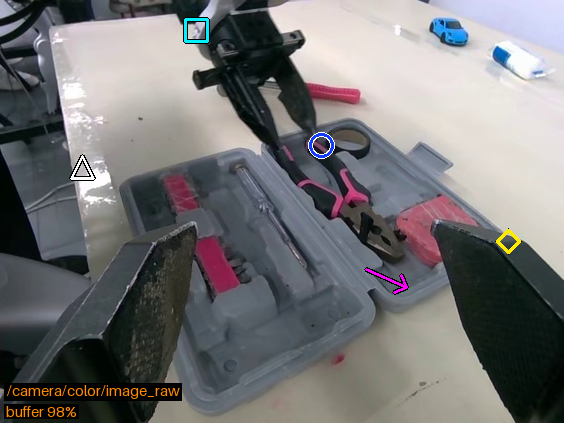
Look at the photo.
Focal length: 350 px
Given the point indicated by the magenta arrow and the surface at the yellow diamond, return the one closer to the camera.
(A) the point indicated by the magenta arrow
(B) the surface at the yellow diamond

(B)

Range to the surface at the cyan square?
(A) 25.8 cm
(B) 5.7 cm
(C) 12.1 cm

(A)

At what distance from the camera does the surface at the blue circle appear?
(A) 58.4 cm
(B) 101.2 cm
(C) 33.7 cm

(C)

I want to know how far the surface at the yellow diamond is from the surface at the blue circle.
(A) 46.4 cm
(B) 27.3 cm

(B)

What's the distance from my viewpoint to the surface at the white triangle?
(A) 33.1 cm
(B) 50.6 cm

(A)

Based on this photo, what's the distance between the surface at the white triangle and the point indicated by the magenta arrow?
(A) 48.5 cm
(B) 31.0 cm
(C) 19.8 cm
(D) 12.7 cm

(B)

